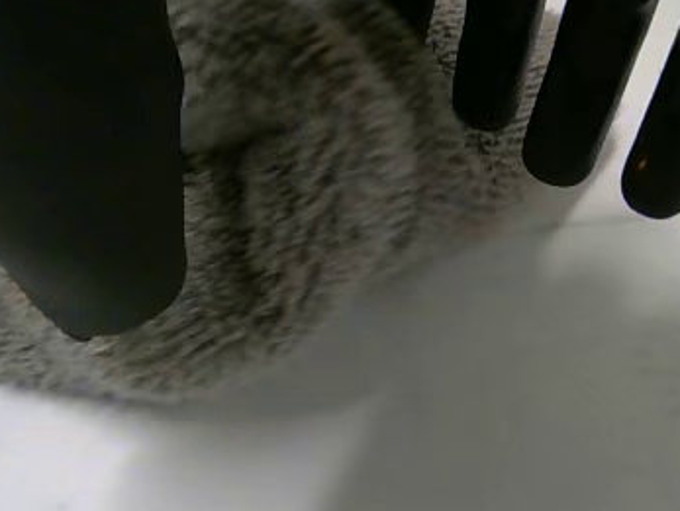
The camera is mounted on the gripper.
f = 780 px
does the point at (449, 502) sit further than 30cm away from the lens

No

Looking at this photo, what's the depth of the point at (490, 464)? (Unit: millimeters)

Approximately 141mm

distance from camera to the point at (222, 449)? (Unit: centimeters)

Approximately 14.4cm

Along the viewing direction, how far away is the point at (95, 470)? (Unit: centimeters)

Approximately 14.0cm

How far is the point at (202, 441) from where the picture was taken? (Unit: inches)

Approximately 5.7in

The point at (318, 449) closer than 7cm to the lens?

No

